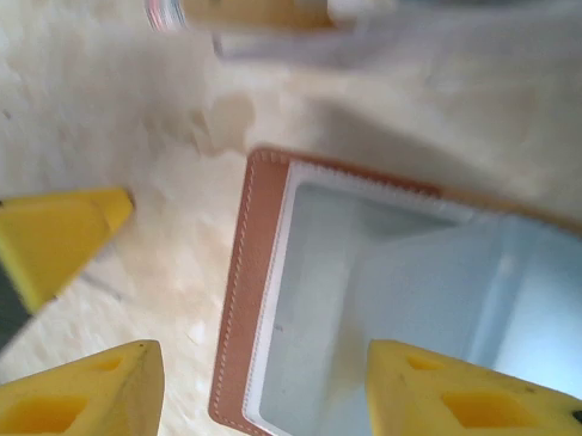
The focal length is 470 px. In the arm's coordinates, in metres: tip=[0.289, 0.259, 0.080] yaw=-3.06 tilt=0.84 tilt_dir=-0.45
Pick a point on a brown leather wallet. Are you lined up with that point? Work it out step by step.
Brown leather wallet: at (268, 167)
Spot straight below the gripper: (409, 295)
Error right in the image ~ -0.059 m
Error up in the image ~ 0.037 m
Image right, in the arm's axes = (cos(yaw), sin(yaw)) = (cos(-3.06), sin(-3.06)) = (-0.997, -0.082)
Image up, in the arm's axes = (-sin(yaw), cos(yaw)) = (0.082, -0.997)
Move = error right * image right + error up * image up = -0.059 * (-0.997, -0.082) + 0.037 * (0.082, -0.997) = (0.062, -0.032) m
Goal = tip + move = (0.289, 0.259) + (0.062, -0.032) = (0.351, 0.227) m
Length of the move = sqrt(0.062**2 + (-0.032)**2) = 0.070 m
Lined up (within 0.02 m)? 0.070 >= 0.02, so no
